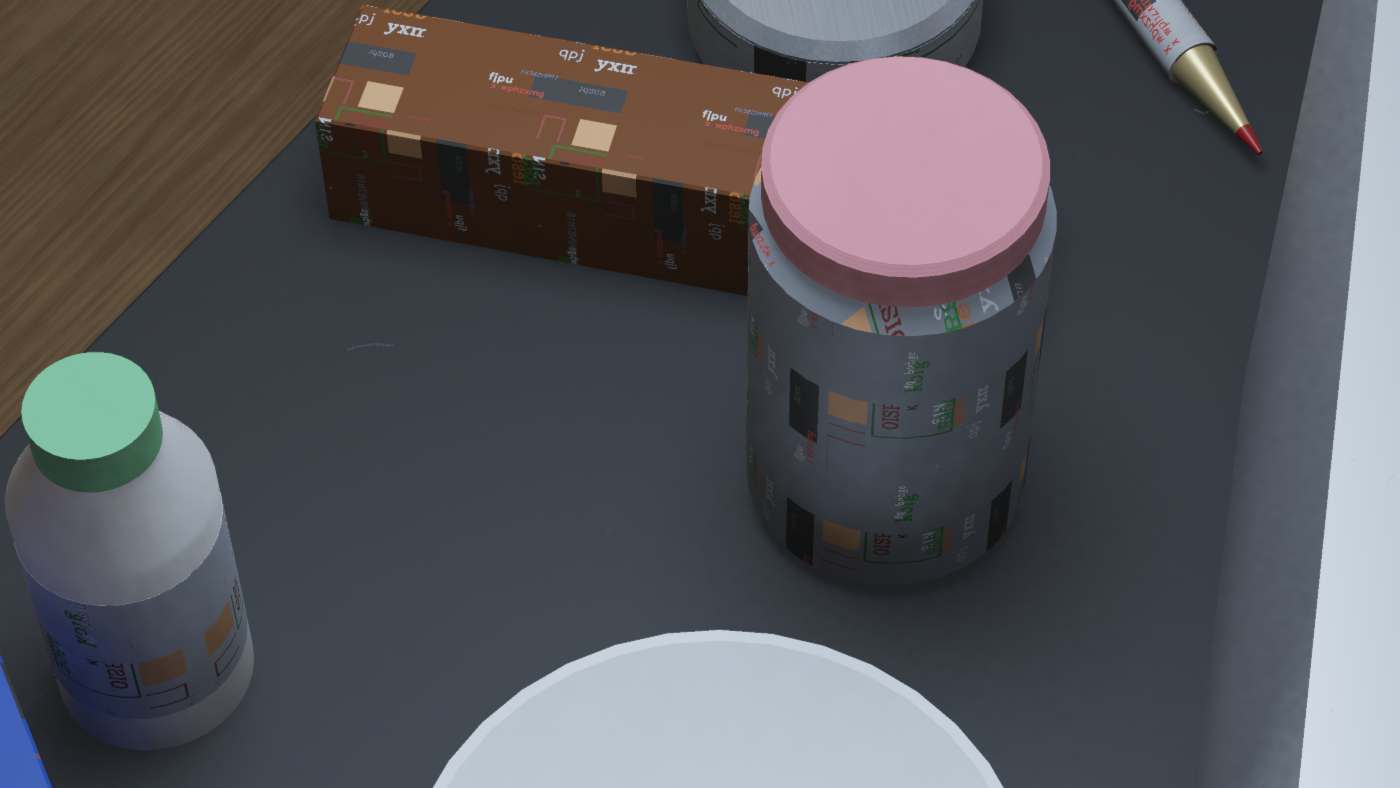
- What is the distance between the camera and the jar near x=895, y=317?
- 766 millimeters
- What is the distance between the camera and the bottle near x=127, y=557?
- 767 millimeters
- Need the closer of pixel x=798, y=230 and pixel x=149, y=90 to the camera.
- pixel x=798, y=230
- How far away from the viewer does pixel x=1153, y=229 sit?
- 927 millimeters
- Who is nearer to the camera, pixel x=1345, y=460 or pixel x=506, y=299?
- pixel x=1345, y=460
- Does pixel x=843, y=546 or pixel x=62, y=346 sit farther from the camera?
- pixel x=62, y=346
